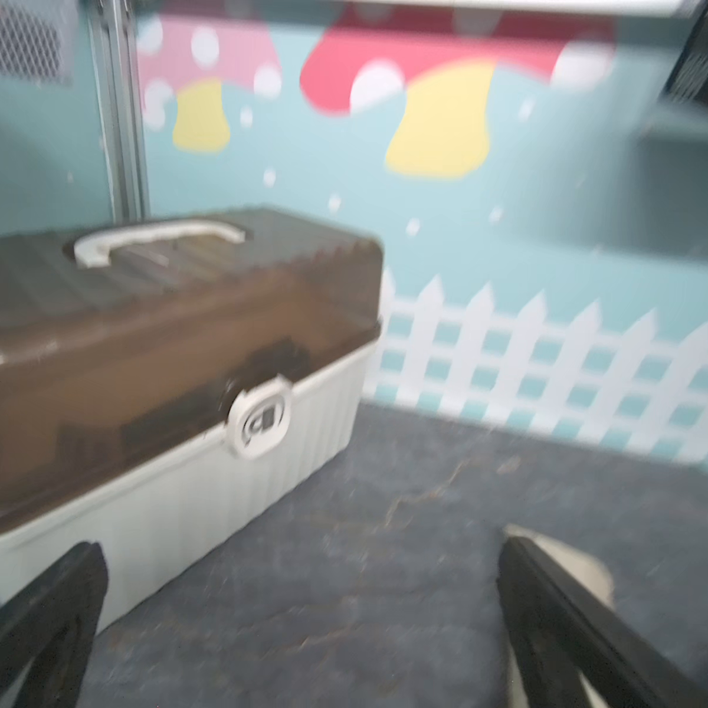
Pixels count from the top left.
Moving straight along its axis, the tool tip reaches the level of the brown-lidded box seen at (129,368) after 4.5 inches.
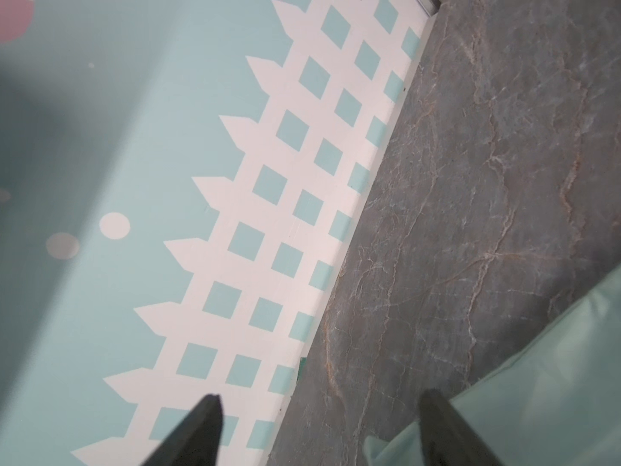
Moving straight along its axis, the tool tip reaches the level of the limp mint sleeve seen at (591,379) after 0.9 inches.
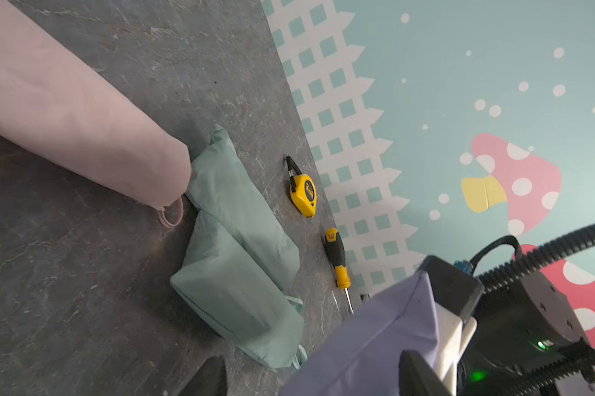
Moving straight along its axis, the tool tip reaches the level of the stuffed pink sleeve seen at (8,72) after 4.1 inches.
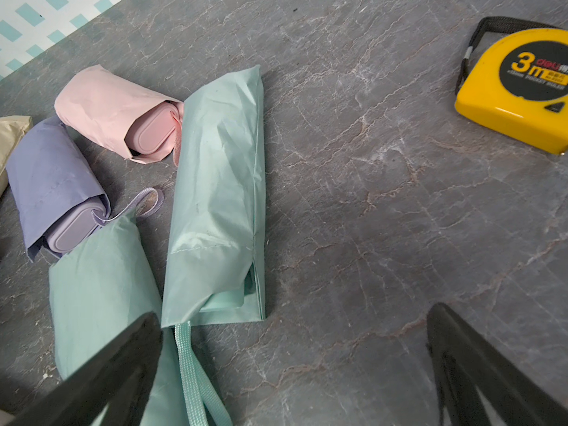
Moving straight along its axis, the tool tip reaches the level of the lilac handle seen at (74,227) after 5.3 inches.
